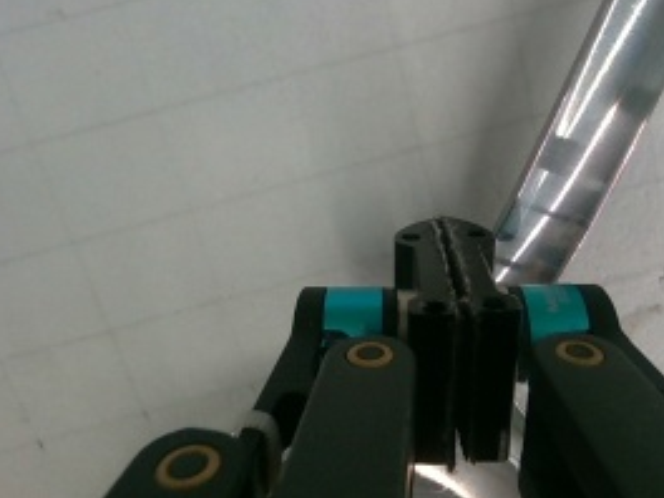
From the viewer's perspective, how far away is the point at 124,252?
0.376 feet

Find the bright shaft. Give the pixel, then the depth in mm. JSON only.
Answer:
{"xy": [592, 121], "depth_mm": 87}

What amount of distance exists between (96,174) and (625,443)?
10.1 centimetres

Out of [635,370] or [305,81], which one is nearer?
[635,370]

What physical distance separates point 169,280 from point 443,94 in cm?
6.7

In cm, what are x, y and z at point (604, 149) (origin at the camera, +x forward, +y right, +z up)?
(8.8, 4.6, 1.7)

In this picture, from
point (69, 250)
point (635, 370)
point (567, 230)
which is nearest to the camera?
point (635, 370)

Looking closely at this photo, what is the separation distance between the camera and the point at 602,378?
2.30 inches

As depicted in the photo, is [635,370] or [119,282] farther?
[119,282]

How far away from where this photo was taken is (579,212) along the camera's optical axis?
92 mm

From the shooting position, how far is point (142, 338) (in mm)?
120

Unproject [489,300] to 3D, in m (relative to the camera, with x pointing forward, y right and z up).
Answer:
(0.071, 0.021, -0.007)

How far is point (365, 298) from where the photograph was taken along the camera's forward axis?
0.247 feet

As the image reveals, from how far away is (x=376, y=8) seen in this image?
4.03 inches

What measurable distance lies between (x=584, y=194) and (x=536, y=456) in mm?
47

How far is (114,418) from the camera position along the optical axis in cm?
12.5

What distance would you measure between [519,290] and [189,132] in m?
0.069

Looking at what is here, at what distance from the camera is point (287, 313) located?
118 mm
